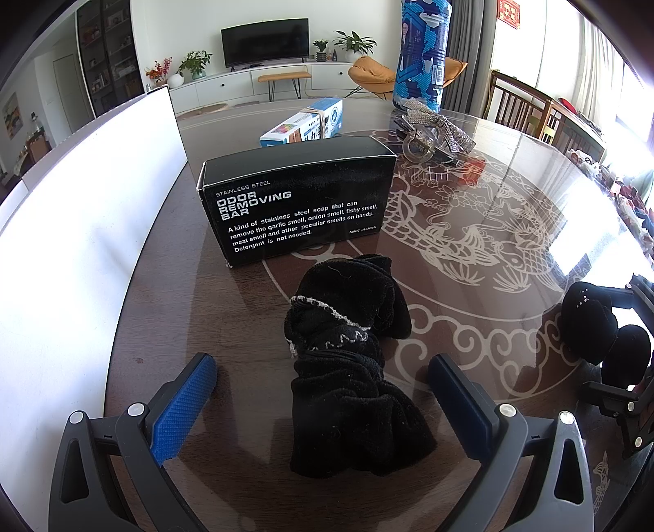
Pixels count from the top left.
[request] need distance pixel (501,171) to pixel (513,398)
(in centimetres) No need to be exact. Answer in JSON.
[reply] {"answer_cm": 29}
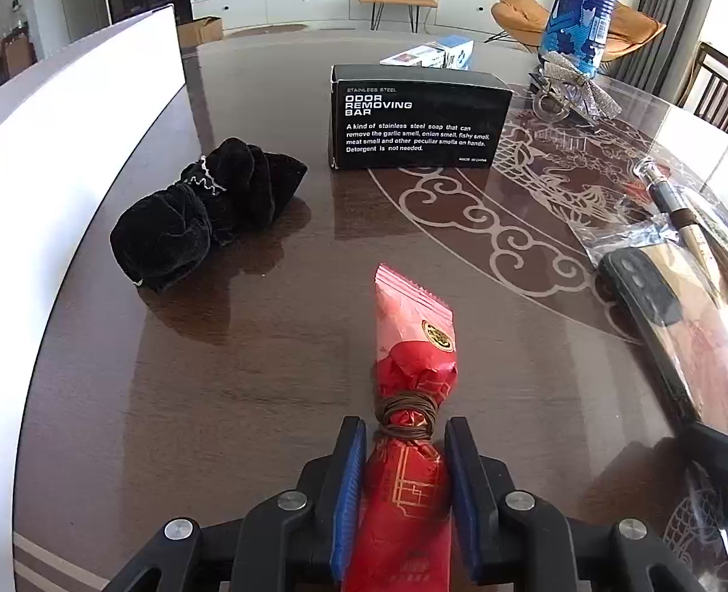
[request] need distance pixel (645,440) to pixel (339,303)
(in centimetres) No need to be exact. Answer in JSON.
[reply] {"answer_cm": 15}
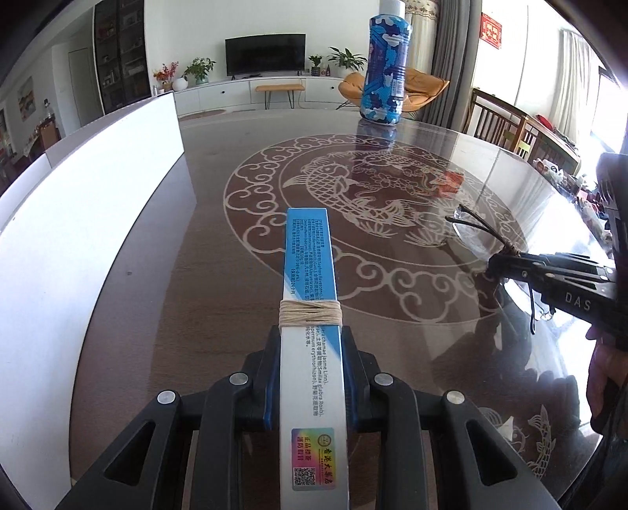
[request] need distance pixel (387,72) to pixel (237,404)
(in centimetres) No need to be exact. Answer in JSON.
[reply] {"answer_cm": 51}
